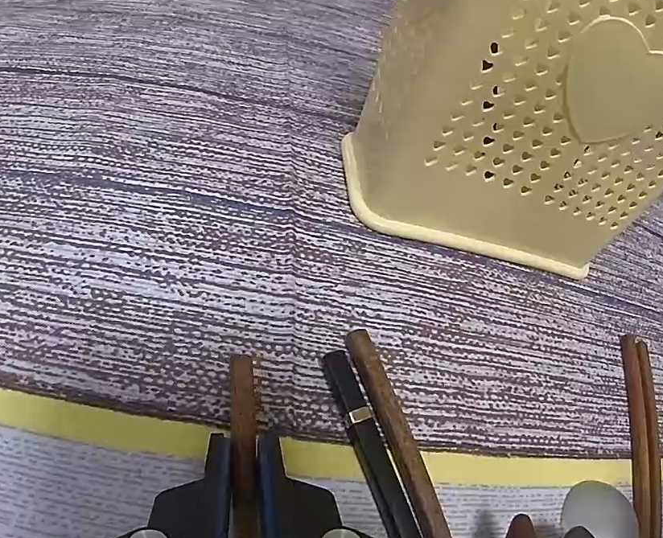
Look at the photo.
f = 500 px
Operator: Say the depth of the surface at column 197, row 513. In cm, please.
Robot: 8.0 centimetres
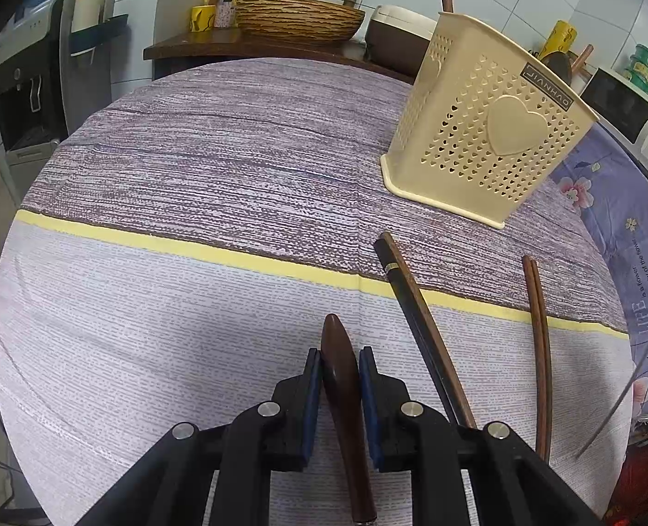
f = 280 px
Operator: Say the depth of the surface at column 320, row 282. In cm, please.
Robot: 15.4 centimetres
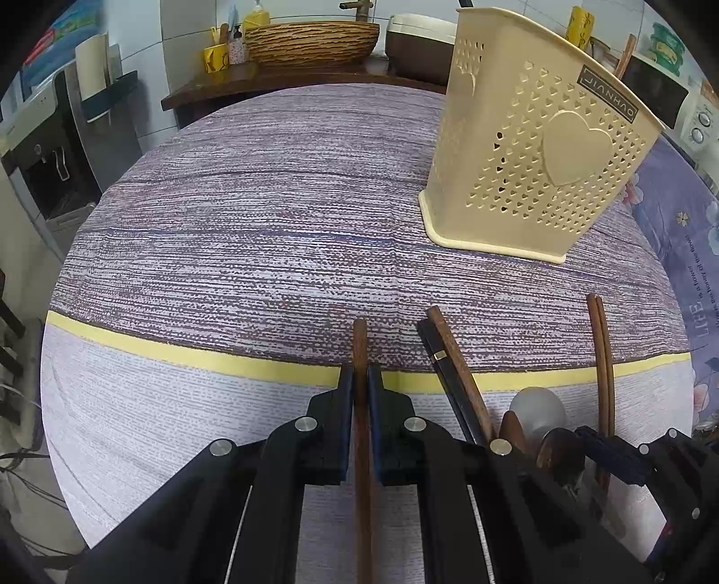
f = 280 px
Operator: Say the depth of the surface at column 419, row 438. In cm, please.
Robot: 7.0 centimetres
